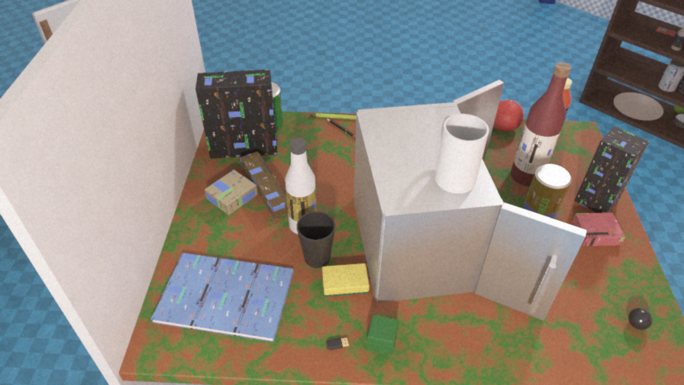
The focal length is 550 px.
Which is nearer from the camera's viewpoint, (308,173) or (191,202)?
(308,173)

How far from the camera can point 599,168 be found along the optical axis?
1172 millimetres

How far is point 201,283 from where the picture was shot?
1082 millimetres

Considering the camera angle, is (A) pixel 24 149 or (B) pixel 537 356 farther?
(B) pixel 537 356

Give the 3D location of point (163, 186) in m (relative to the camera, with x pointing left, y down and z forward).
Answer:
(0.371, -0.012, 1.153)

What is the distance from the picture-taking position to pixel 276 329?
1.023 m

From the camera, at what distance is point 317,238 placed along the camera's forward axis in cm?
114.1

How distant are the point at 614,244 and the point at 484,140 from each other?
0.504m

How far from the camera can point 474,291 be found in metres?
1.086

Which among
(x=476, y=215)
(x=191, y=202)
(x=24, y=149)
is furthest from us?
(x=191, y=202)

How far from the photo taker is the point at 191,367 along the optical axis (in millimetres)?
971

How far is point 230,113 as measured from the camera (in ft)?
4.152

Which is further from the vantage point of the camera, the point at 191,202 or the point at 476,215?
the point at 191,202

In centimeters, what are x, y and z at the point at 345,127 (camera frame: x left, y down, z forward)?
(-0.9, -16.8, 144.4)

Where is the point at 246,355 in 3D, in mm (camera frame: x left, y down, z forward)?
(171, 291, 987)

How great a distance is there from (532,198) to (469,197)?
1.106 ft

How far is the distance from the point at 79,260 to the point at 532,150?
92.7 centimetres

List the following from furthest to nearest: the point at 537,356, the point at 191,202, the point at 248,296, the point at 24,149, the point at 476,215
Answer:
the point at 191,202 > the point at 248,296 > the point at 537,356 > the point at 476,215 > the point at 24,149

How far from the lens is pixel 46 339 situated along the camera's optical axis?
200.4 centimetres

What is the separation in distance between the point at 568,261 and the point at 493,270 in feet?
0.459

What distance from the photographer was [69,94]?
30.09 inches

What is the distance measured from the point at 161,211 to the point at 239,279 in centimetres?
22.4

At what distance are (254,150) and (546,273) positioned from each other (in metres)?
0.745
